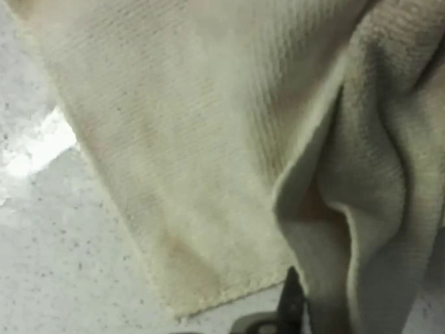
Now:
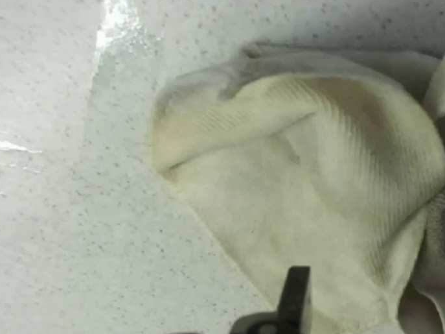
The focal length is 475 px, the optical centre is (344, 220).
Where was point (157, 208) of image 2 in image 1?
[6, 67]
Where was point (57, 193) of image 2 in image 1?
out of view
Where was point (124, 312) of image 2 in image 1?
out of view
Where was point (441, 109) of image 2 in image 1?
out of view
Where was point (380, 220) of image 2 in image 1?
[266, 36]
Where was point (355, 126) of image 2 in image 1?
out of view
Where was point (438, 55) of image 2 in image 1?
out of view
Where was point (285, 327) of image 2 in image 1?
on the gripper
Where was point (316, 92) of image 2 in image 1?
out of view
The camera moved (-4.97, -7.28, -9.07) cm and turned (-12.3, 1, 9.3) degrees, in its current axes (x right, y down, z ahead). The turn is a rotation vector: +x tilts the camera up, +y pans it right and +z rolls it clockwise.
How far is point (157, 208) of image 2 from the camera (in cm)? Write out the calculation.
Match in image 1: (6, 67)
Lens distortion: small
Without the rotation = (6, 67) rotated by (12.3, -1, -9.3) degrees = (-68, 8)
Shift in x = -68 - 157 = -225 px
Pixels from centre = -68 - 344 = -412 px
Depth = (focal length · move right - pixels from centre · move ahead) / shift = (475 · (-4.97) - (-412) · (-9.07)) / (-225) = (-2360.75 - 3736.84) / (-225) = -6097.59 / (-225) = 27.1 cm
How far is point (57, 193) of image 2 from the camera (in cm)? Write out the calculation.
Match in image 1: out of view, so can't triangulate
Depth ≈ 27.5 cm
